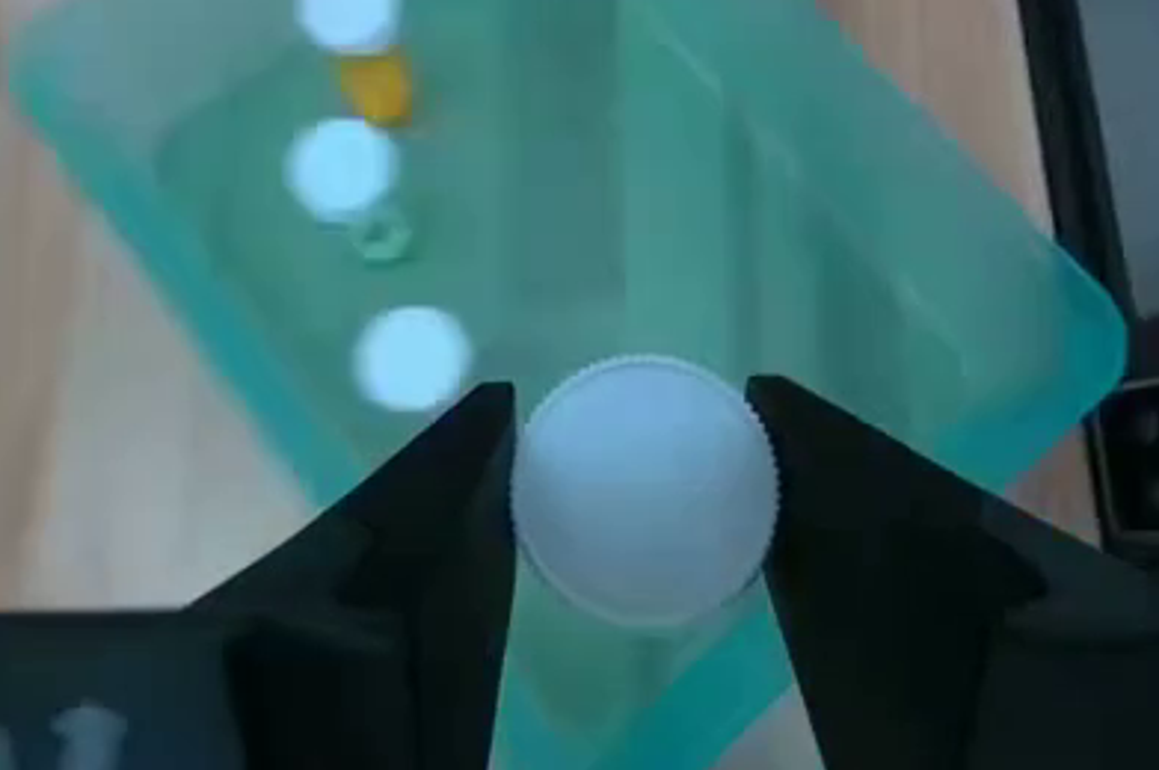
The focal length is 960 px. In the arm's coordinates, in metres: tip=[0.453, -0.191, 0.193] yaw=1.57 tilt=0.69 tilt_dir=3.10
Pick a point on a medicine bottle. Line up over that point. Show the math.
Medicine bottle: at (647, 490)
Spot straight below the gripper: (628, 422)
Gap right in the image: about 0.000 m
Gap up in the image: about -0.009 m
Image right, in the arm's axes = (cos(yaw), sin(yaw)) = (cos(1.57), sin(1.57)) = (0.001, 1.000)
Image up, in the arm's axes = (-sin(yaw), cos(yaw)) = (-1.000, 0.001)
Move = gap right * image right + gap up * image up = 0.000 * (0.001, 1.000) + (-0.009) * (-1.000, 0.001) = (0.009, 0.000) m
Target = tip + move = (0.453, -0.191) + (0.009, 0.000) = (0.462, -0.191) m
Length of the move = sqrt(0.009^2 + 0.000^2) = 0.009 m
Lined up before the move (within 0.02 m)? 0.009 < 0.02, so yes
